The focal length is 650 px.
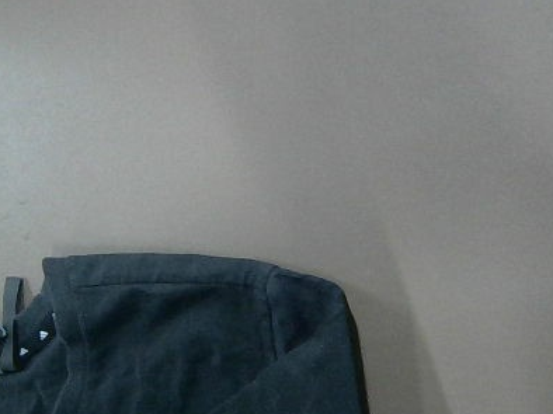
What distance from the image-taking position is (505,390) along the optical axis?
252mm

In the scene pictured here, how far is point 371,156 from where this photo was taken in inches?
10.88

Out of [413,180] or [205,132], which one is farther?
[205,132]

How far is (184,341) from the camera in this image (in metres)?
0.326

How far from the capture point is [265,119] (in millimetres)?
301

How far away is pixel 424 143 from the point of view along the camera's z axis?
0.868ft

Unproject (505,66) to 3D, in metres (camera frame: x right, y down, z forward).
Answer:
(0.088, -0.054, 0.247)

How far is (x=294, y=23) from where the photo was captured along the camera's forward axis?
0.292 meters

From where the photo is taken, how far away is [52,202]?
37.6cm

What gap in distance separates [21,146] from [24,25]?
0.224 ft

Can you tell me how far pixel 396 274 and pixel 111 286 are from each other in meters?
0.159

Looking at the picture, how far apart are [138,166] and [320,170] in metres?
0.106

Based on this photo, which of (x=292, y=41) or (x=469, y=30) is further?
(x=292, y=41)

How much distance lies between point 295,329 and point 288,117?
0.096 m

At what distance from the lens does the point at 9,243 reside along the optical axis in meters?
0.397

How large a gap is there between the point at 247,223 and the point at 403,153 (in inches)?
3.27

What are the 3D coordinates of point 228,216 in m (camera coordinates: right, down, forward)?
(-0.023, 0.005, 0.314)

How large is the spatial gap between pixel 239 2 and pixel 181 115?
61 mm

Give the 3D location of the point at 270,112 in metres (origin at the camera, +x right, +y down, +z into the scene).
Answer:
(-0.003, -0.043, 0.299)

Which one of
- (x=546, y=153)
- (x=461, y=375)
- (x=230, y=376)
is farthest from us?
(x=230, y=376)

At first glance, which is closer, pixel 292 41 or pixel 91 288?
pixel 292 41

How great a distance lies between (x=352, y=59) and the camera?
278mm

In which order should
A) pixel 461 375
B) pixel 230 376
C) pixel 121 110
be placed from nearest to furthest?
pixel 461 375 < pixel 230 376 < pixel 121 110
